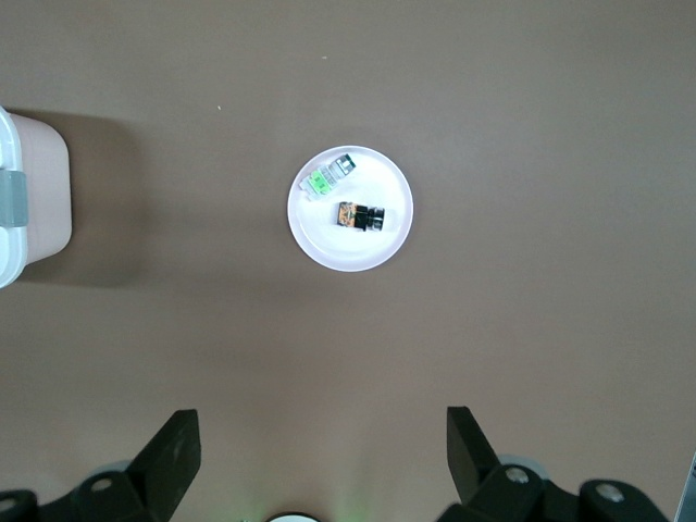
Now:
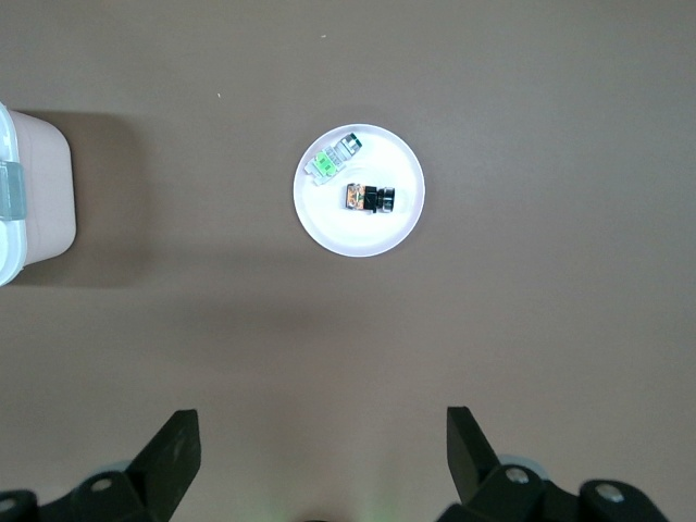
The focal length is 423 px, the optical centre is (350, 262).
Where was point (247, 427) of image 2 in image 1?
[232, 425]
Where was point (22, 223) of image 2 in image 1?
[23, 229]
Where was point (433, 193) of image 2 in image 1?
[421, 212]
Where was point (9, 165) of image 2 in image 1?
[13, 174]
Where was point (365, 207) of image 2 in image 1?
[356, 225]
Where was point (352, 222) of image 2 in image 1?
[343, 238]
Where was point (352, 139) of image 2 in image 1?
[347, 160]
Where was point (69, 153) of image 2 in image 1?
[66, 155]
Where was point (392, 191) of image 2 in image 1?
[381, 212]
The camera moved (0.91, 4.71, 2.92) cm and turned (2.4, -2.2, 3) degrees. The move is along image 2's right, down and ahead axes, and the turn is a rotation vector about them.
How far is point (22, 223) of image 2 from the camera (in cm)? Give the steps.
Match in image 1: (23, 229)
Lens distortion: small
Without the rotation = (23, 229) rotated by (-2.4, 2.2, -3) degrees = (48, 264)
Disparity in y = 264 - 223 = 41 px
Pixels from centre = 264 - 262 = 2 px
Depth = (focal length * move down - pixels from centre * move ahead) / disparity = (423 * 4.71 - 2 * 2.92) / 41 = (1992.33 - 5.84) / 41 = 1986.49 / 41 = 48.5 cm
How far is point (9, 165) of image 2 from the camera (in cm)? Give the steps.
Match in image 1: (13, 174)
Lens distortion: small
Without the rotation = (13, 174) rotated by (-2.4, 2.2, -3) degrees = (37, 211)
Disparity in y = 211 - 165 = 46 px
Pixels from centre = 211 - 262 = -51 px
Depth = (focal length * move down - pixels from centre * move ahead) / disparity = (423 * 4.71 - (-51) * 2.92) / 46 = (1992.33 - (-148.92)) / 46 = 2141.25 / 46 = 46.5 cm
